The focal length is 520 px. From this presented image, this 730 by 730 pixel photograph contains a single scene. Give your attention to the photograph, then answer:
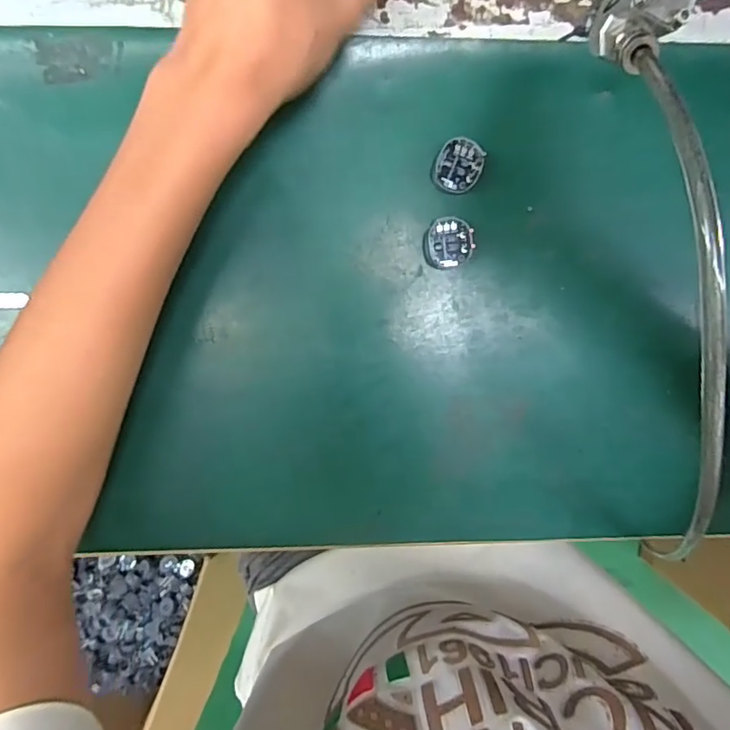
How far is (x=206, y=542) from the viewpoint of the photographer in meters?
0.311

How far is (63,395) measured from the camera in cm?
22.3

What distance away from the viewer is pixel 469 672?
10.73 inches

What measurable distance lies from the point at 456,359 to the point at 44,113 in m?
0.265

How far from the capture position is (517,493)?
12.64 inches

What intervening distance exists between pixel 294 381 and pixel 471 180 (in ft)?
0.503

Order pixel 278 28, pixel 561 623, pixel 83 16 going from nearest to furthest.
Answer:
1. pixel 278 28
2. pixel 83 16
3. pixel 561 623

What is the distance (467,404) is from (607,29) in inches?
7.70

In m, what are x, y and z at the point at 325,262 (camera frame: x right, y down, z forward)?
(-0.023, -0.060, 0.303)

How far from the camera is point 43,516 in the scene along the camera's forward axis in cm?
23.3

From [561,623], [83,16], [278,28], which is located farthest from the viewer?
[561,623]

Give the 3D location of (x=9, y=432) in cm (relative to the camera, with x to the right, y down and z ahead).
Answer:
(-15.2, 2.9, 22.3)

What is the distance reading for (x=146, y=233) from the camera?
22.3 centimetres

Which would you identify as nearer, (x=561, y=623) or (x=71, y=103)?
(x=71, y=103)

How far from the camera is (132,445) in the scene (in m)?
0.305

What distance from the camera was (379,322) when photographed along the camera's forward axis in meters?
0.310

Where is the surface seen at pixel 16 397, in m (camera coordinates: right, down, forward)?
(-0.149, 0.014, 0.223)

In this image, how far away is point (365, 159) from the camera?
297 millimetres

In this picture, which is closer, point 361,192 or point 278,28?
point 278,28

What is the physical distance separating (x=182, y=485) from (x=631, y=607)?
0.281m

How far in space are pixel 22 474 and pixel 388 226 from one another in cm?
22.0

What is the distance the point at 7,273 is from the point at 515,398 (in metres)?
0.305

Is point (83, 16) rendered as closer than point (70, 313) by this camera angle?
No
